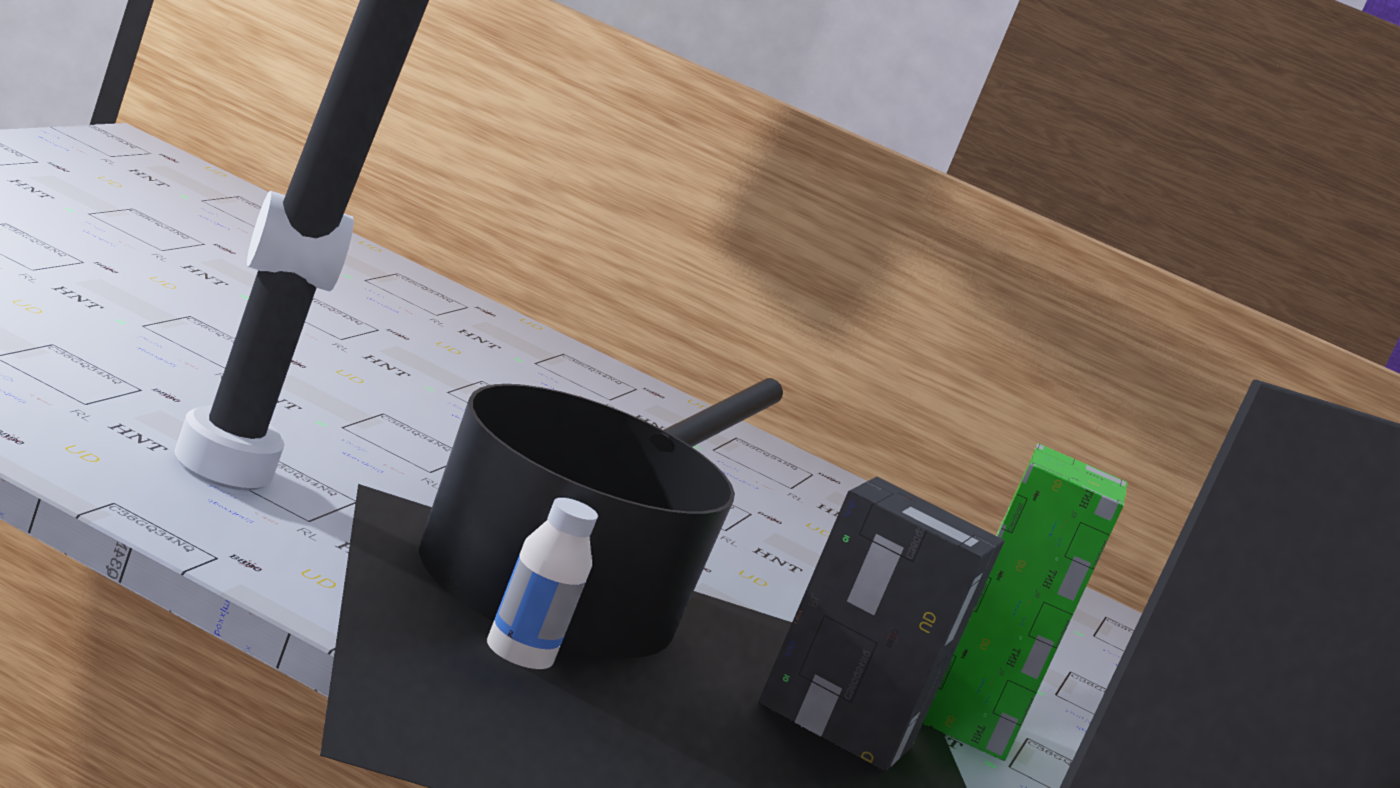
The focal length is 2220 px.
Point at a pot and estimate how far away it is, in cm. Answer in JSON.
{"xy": [624, 534], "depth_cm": 148.2}
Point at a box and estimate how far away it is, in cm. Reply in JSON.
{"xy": [880, 621], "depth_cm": 150.2}
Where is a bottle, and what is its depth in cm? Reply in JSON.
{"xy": [545, 587], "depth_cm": 143.8}
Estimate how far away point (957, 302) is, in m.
2.105
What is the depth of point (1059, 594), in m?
1.580
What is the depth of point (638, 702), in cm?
147.0
